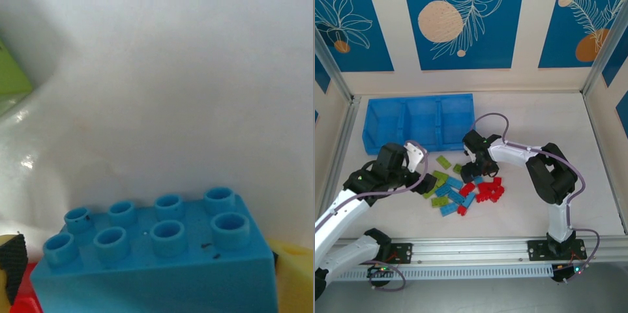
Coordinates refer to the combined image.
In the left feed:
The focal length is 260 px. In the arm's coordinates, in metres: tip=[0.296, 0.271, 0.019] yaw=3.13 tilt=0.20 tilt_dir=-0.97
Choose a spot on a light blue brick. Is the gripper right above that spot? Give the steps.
Light blue brick: pixel (154, 261)
Going straight down, the gripper lands at: (136, 248)
Offset right in the picture ≈ 0.008 m
Offset up in the picture ≈ 0.015 m, ignoring height (the point only appears below the landing spot because of the viewpoint)
Picture right, in the arm's axes = (cos(yaw), sin(yaw)) = (cos(3.13), sin(3.13)) = (-1.000, 0.012)
Picture up, in the arm's axes = (-sin(yaw), cos(yaw)) = (-0.012, -1.000)
Move = offset right × picture right + offset up × picture up = 0.008 × (-1.000, 0.012) + 0.015 × (-0.012, -1.000) = (-0.008, -0.015) m
Goal = tip + move = (0.296, 0.271) + (-0.008, -0.015) = (0.288, 0.256) m
Length of the move = √((-0.008)² + (-0.015)²) = 0.017 m
Lined up (within 0.02 m)? 0.017 < 0.02, so yes
